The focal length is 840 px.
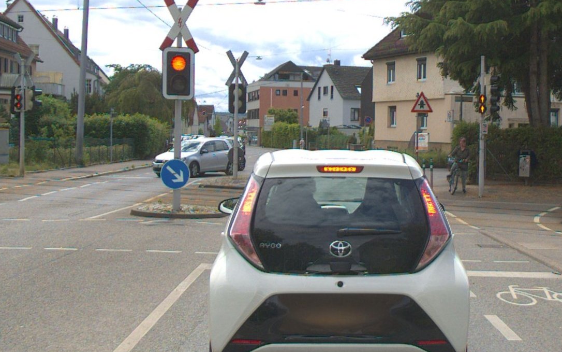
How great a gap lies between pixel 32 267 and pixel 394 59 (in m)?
47.0

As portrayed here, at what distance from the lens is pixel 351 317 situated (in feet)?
16.1

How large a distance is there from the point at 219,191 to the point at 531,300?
1846 centimetres

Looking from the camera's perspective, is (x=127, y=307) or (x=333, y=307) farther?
(x=127, y=307)

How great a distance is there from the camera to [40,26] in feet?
265

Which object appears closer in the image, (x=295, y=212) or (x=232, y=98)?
(x=295, y=212)

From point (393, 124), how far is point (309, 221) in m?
52.0

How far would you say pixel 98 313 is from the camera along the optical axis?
301 inches

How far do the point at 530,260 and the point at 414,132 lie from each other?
42009mm

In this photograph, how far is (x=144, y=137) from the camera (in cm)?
5564

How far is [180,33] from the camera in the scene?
17.2m

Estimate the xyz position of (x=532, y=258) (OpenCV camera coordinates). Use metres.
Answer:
(3.62, 1.13, 11.87)

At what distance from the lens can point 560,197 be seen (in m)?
24.0

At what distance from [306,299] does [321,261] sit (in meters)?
0.23

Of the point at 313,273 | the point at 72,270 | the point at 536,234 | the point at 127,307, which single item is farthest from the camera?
the point at 536,234

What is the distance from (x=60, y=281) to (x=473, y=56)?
2135cm

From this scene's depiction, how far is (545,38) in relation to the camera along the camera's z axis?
1080 inches

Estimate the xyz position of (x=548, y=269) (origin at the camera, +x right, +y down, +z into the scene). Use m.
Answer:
(3.49, 1.16, 10.76)

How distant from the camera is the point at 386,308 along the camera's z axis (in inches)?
196

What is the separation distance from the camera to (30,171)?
3346 cm

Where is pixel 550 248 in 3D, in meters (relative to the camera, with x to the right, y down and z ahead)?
(4.23, 1.08, 12.90)

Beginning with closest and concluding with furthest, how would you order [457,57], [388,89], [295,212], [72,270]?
[295,212], [72,270], [457,57], [388,89]

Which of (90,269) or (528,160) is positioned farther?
(528,160)
